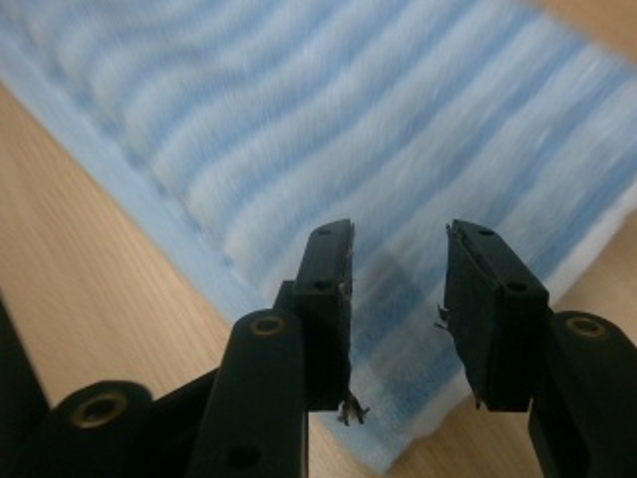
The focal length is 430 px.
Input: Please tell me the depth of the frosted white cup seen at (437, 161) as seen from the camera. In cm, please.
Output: Not found.
